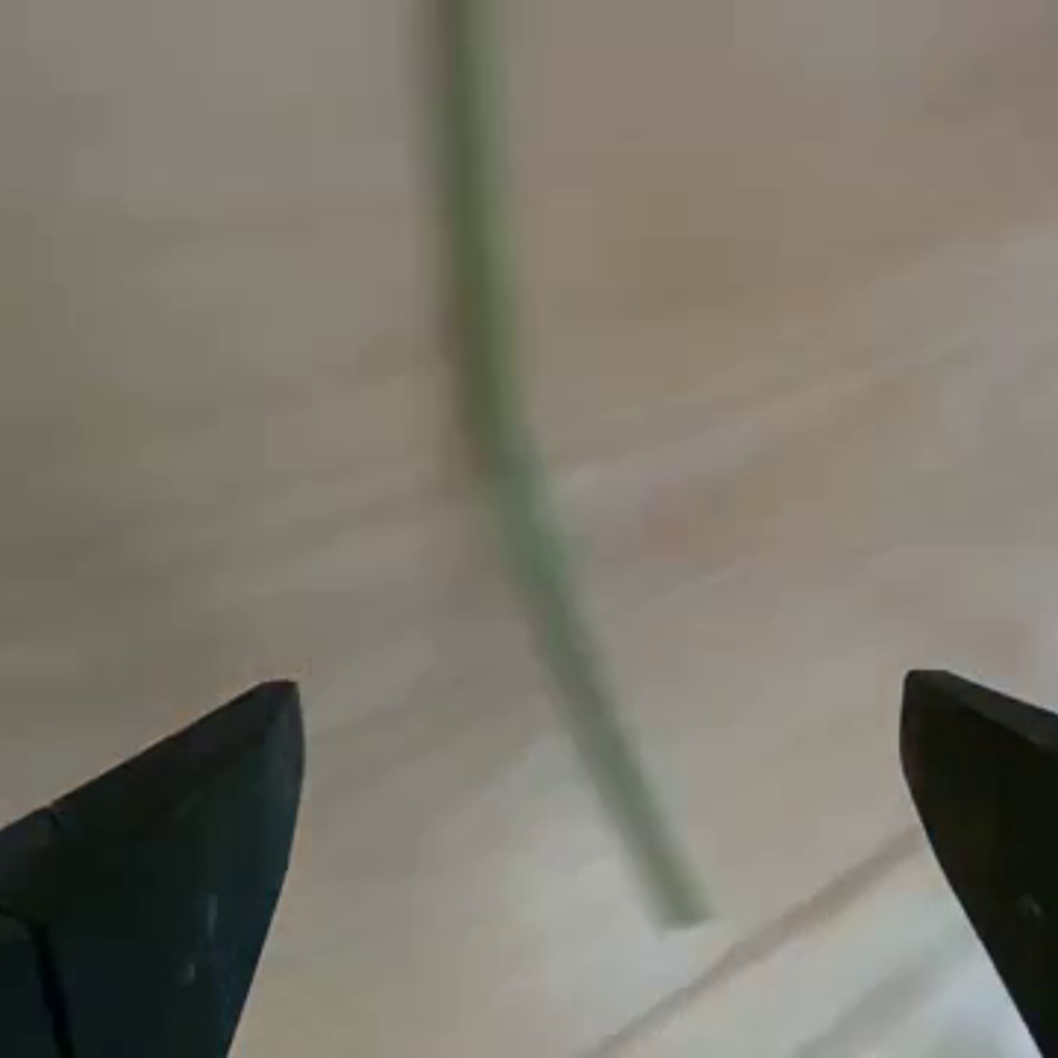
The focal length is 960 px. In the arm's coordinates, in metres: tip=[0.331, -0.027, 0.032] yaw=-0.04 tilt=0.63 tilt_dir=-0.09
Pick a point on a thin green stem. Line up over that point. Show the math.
Thin green stem: at (530, 530)
Where the gripper would land: (431, 598)
Error right in the image ≈ 0.018 m
Error up in the image ≈ 0.007 m
Image right, in the arm's axes = (cos(yaw), sin(yaw)) = (cos(-0.04), sin(-0.04)) = (0.999, -0.040)
Image up, in the arm's axes = (-sin(yaw), cos(yaw)) = (0.040, 0.999)
Move = error right × image right + error up × image up = 0.018 × (0.999, -0.040) + 0.007 × (0.040, 0.999) = (0.018, 0.006) m
Target = tip + move = (0.331, -0.027) + (0.018, 0.006) = (0.349, -0.021) m
Length of the move = √(0.018² + 0.006²) = 0.019 m
Lined up before the move (within 0.02 m)? 0.019 < 0.02, so yes
